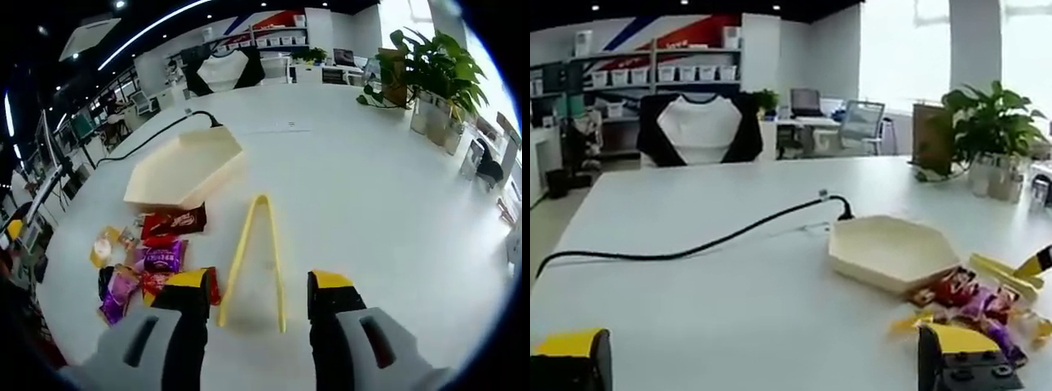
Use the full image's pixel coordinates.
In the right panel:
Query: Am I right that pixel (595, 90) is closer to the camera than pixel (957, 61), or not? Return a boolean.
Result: False
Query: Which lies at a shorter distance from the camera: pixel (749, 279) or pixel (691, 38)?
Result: Pixel (749, 279)
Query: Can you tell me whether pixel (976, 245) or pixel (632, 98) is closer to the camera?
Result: Pixel (976, 245)
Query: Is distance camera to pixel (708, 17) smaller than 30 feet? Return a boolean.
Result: True
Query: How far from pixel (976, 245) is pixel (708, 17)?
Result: 17.0 feet
